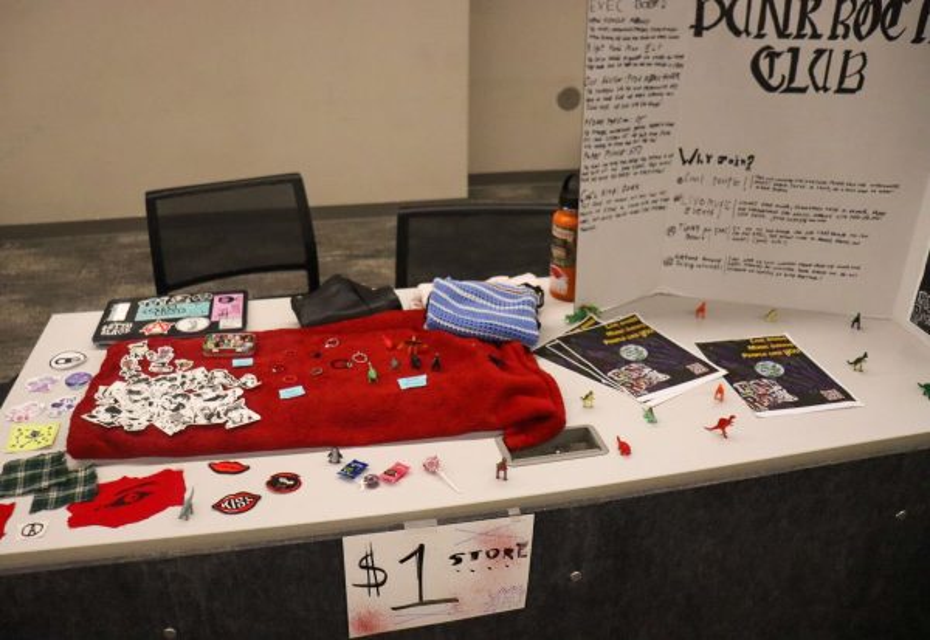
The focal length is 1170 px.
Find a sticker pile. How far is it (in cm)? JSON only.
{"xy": [171, 394], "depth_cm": 191.6}
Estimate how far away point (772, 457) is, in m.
1.85
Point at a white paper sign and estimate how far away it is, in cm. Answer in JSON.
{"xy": [436, 574], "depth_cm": 176.8}
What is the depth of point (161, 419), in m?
1.85
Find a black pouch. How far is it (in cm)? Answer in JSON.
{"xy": [341, 301], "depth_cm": 217.7}
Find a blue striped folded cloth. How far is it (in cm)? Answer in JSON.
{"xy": [484, 310], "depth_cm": 209.2}
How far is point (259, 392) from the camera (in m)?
1.93
